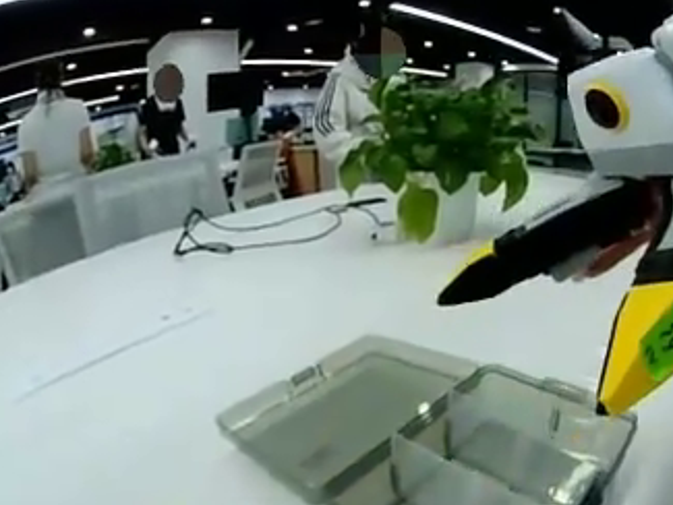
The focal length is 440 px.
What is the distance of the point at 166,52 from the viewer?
4834mm

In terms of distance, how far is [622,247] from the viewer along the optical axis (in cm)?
21.3

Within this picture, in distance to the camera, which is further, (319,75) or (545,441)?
(319,75)

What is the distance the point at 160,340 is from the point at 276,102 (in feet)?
17.50

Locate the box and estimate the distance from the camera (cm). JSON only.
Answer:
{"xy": [435, 479], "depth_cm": 20.6}

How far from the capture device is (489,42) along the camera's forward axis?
496.7 cm

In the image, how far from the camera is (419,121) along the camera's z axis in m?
0.70

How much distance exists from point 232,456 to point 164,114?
3.91 meters

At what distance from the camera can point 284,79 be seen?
213.69 inches

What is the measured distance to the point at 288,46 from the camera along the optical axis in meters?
5.33

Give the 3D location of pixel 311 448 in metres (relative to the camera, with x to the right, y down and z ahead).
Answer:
(-0.019, 0.118, 0.249)

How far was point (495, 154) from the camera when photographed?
0.66m

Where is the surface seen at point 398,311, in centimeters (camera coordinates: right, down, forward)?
(7.1, 6.8, 49.5)

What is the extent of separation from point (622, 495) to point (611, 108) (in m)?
0.23

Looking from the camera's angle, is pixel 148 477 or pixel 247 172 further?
pixel 247 172

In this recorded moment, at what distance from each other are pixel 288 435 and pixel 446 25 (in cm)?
576.4

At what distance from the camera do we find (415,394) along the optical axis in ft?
0.97

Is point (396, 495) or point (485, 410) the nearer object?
point (396, 495)
